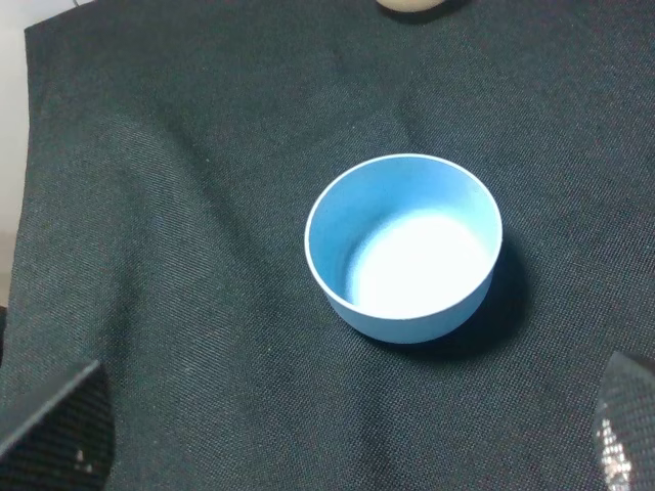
Please tell me the depth of pixel column 576, row 461 as seen from the camera. Report lengths in millimeters. Tell me briefly. Answer: Around 330 mm.
Depth reading at pixel column 83, row 382? Report lengths in millimeters. Tell me briefly. Answer: Close to 98 mm.
How far does the camera sit from pixel column 345, row 224? Report lengths in millimeters. Tell me briefly. Answer: 409 mm or so.
Tell me if pixel column 99, row 211 is nearer to the camera than 270 mm. Answer yes or no. Answer: No
How do pixel column 159, row 446 and pixel column 230, row 99 compare, which is closer to the camera? Tell me briefly. Answer: Pixel column 159, row 446, by the look of it.
Estimate the distance from the camera to pixel column 461, row 173. Report lengths in millimeters. Tell me briefly. Answer: 374 mm.
How far off is pixel column 576, row 461 from pixel column 83, row 382? Report lengths in millimeters. Tell me briefly. Answer: approx 302 mm
